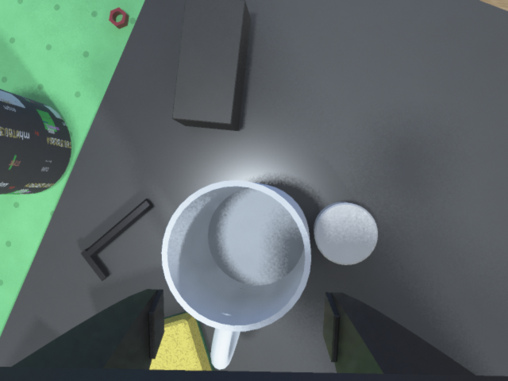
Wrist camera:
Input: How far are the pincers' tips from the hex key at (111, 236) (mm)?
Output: 234 millimetres
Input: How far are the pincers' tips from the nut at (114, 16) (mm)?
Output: 295 millimetres
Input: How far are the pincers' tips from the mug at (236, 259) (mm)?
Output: 202 millimetres
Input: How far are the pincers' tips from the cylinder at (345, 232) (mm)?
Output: 178 millimetres
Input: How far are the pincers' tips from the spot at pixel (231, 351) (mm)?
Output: 162 millimetres
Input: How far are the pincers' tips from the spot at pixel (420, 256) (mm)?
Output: 227 millimetres
